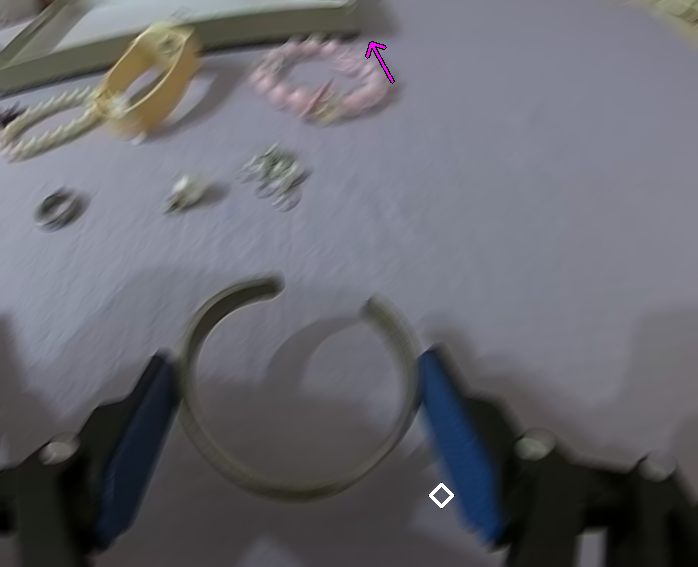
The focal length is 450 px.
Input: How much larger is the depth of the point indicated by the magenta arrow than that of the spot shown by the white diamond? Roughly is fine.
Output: Approximately 0.16 m
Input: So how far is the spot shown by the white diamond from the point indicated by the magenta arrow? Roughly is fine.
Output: Approximately 0.28 m
